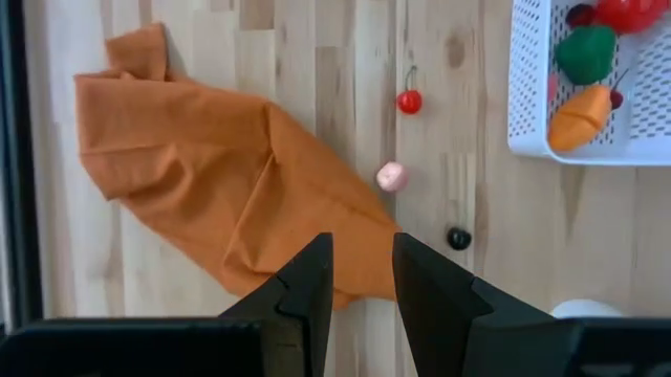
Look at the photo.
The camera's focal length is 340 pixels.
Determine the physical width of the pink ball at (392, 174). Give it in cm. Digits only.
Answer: 3.3
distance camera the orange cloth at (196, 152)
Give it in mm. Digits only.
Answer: 346
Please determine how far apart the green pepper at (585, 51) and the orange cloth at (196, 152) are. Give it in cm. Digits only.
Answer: 39.3
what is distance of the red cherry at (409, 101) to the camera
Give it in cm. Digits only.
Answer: 35.1
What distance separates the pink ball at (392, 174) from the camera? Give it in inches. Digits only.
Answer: 13.8
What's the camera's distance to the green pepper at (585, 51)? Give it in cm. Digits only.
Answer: 32.1
